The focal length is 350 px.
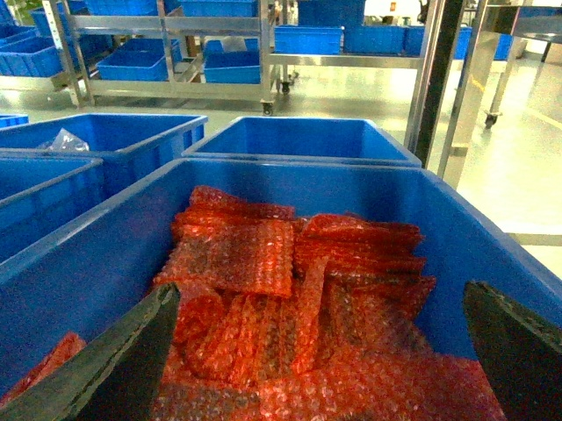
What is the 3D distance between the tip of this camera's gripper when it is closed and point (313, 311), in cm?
22.0

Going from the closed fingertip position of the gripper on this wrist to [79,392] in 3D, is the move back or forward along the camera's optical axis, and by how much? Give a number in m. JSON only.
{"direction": "back", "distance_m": 0.039}

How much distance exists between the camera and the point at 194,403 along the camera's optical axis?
0.219 m

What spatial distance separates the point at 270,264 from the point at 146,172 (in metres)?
0.349

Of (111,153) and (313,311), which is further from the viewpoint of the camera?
(111,153)

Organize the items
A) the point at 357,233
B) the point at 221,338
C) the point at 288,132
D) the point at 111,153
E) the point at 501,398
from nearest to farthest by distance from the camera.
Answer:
1. the point at 501,398
2. the point at 221,338
3. the point at 357,233
4. the point at 111,153
5. the point at 288,132

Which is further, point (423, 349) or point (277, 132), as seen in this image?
point (277, 132)

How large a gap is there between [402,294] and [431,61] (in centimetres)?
53.4

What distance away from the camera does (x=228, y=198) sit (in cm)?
46.3

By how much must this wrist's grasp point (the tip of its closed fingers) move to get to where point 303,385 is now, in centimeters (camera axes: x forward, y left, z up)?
(12.2, -0.1, -8.3)

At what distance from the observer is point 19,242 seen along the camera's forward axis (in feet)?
1.202

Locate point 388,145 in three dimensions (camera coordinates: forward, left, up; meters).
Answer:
(0.665, -0.190, 0.140)

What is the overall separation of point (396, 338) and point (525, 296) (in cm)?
11.9

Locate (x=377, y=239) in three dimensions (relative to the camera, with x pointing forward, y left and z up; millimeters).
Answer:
(409, -104, -24)

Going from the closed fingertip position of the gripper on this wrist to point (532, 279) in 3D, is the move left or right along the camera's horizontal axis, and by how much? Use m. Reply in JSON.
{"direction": "right", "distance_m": 0.154}

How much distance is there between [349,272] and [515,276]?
162 millimetres

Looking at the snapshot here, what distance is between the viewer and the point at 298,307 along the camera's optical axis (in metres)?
0.324

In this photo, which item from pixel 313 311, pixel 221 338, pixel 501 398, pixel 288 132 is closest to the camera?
pixel 501 398

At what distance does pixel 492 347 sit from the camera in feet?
0.289

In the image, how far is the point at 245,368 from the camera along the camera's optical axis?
0.258 meters

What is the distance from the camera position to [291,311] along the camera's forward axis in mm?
321

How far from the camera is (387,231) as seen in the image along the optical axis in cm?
40.9

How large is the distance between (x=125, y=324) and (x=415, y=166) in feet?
1.584

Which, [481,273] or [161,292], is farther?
[481,273]

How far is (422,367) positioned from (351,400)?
0.056 metres

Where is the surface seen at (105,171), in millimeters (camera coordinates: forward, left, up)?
(505, 260, 69)

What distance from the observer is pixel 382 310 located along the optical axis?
0.354m
